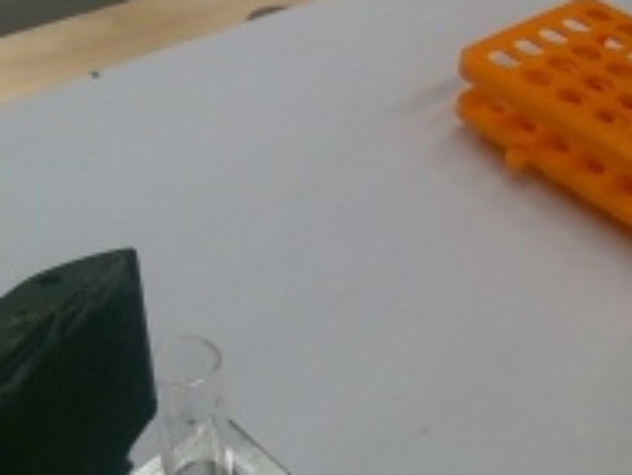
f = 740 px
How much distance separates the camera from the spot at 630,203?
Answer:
~33.7 cm
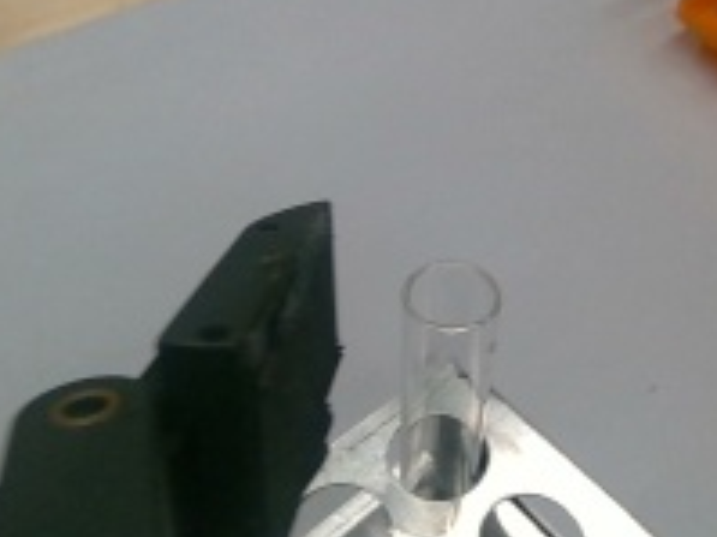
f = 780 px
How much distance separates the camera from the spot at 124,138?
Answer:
~31.5 cm
